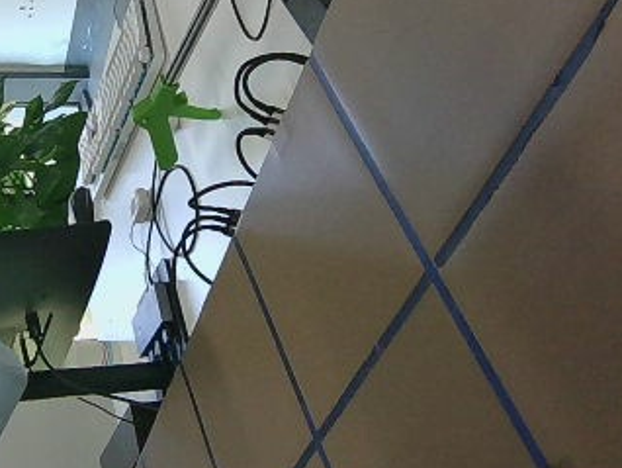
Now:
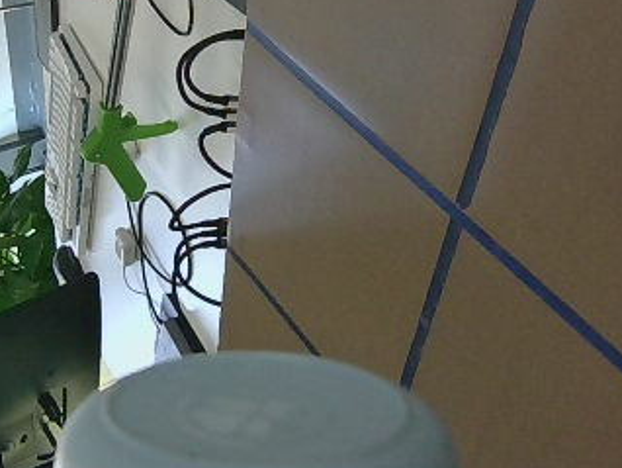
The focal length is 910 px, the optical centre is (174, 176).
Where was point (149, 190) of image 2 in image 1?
[178, 164]
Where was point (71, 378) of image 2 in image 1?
[59, 307]
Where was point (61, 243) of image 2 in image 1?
[82, 184]
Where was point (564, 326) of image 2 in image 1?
[486, 385]
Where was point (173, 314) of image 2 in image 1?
[164, 278]
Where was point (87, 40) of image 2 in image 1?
[163, 13]
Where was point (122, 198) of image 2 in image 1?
[151, 163]
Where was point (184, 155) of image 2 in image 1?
[220, 145]
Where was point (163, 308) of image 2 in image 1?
[157, 270]
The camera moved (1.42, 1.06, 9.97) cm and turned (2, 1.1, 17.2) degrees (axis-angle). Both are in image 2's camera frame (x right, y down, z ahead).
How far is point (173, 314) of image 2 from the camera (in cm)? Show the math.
In image 1: (164, 278)
Lens distortion: small
With the camera's turn undone = (164, 278) rotated by (-2, -1.1, -17.2) degrees = (182, 311)
Disparity in x = 182 - 173 = 9 px, too small to triangulate
Depth ≈ 122.1 cm
